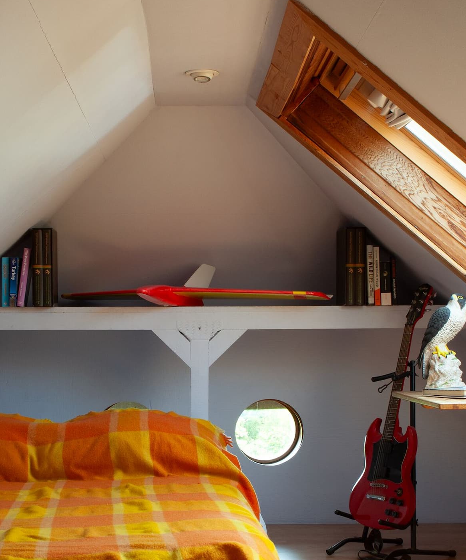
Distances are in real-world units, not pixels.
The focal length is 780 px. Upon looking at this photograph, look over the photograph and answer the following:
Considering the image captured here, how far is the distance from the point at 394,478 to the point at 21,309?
6.67ft

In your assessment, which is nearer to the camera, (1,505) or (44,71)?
(44,71)

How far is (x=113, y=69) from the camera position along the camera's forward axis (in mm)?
3057

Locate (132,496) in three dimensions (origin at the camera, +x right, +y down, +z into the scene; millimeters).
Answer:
(-397, 857, 3022)

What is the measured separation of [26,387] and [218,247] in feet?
4.52

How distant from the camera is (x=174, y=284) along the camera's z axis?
14.7ft

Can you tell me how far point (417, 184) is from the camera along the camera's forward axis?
337 cm

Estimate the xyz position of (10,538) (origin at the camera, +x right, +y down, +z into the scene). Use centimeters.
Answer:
(-71, 82, 242)

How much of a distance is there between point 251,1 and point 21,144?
957mm

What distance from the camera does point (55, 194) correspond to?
3964mm

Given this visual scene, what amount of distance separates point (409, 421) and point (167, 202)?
1827mm

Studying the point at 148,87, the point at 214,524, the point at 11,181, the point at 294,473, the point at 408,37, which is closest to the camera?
the point at 408,37

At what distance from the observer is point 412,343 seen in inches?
174

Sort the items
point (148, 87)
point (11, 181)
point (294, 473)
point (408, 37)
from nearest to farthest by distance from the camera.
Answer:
point (408, 37), point (11, 181), point (148, 87), point (294, 473)

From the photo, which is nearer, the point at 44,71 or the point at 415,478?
the point at 44,71

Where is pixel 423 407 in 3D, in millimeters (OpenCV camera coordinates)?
(1112, 750, 4581)

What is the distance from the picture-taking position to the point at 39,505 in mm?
2880

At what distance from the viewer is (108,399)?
4.45m

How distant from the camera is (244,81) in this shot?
3.80 metres

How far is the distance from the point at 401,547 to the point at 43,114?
9.18 ft

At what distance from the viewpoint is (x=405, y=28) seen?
2.08 metres

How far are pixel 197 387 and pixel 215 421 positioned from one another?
649 mm

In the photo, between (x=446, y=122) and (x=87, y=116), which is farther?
(x=87, y=116)
